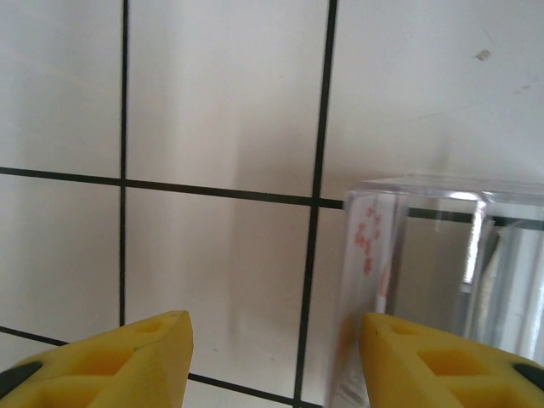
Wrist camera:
Of the pair the surface at <122, 115> and the surface at <386, 109>, the one farther out is the surface at <122, 115>.
Between the surface at <386, 109> and the surface at <263, 121>, the distance is five centimetres.
Straight-line distance, the surface at <293, 233> to the surface at <326, 270>: two centimetres.
From the lens, the surface at <293, 233> is about fifteen centimetres away.
The z-distance from the camera to the surface at <340, 94> is fourteen centimetres.
The distance between the lens and the surface at <263, 121> is fifteen centimetres.
